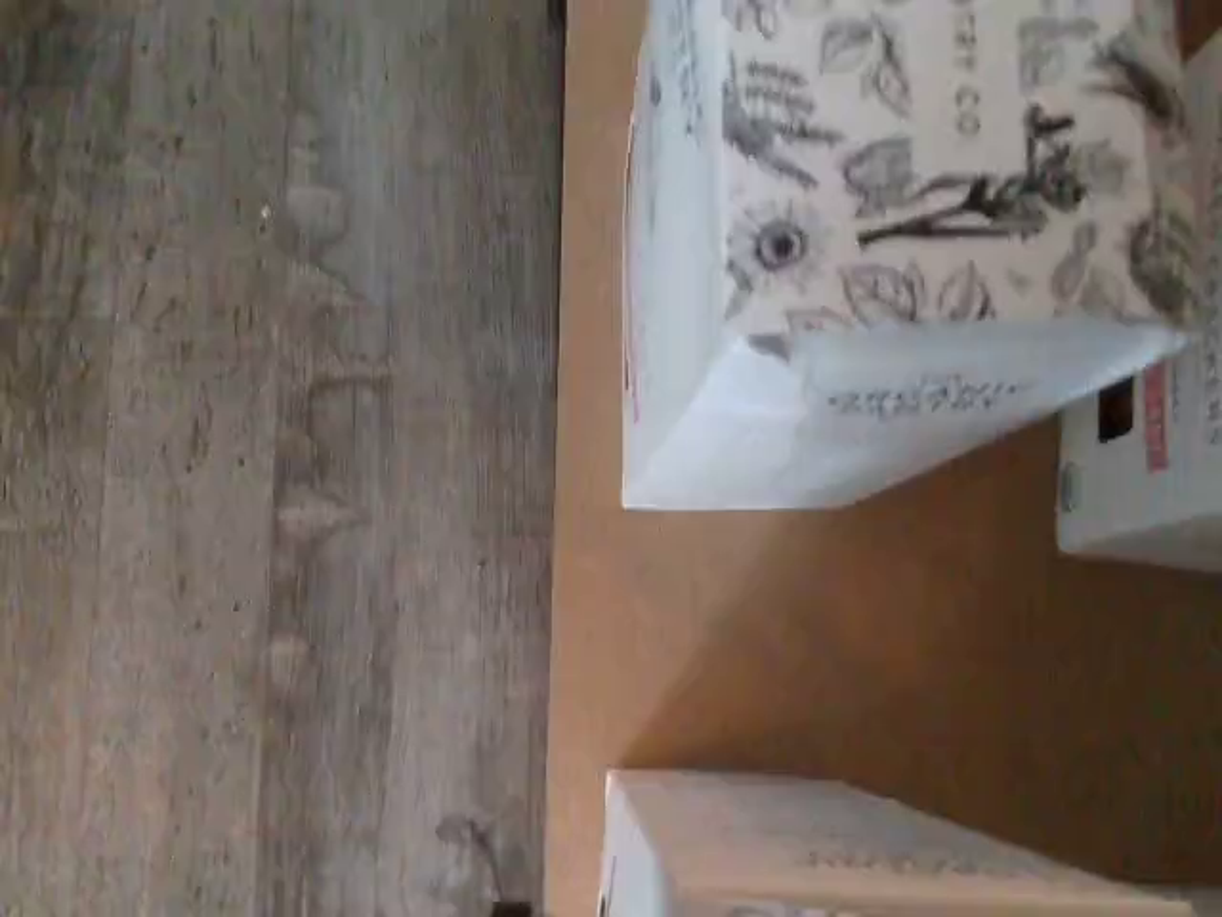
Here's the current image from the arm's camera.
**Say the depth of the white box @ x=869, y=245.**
14.8 cm.

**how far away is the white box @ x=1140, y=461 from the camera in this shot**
28.7 cm.

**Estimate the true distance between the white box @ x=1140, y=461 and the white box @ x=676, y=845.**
17.7 cm.

